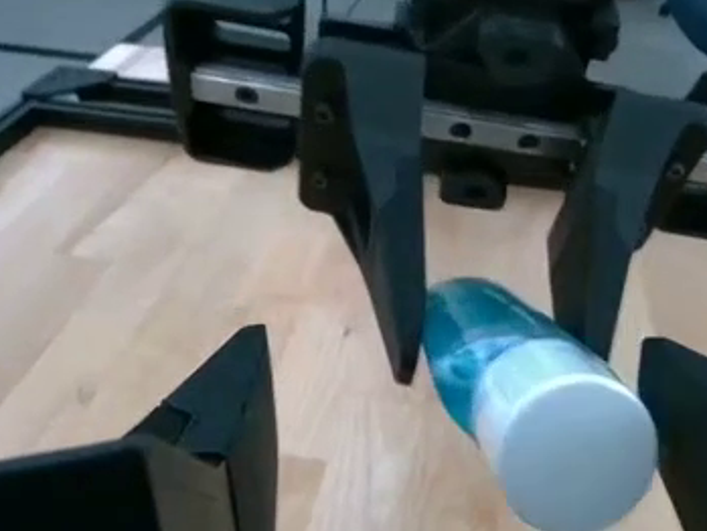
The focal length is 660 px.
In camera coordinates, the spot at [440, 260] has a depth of 48.6 centimeters.
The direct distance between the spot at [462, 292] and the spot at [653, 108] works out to 7.2 centimeters.
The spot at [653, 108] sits 16.2 centimeters from the camera.
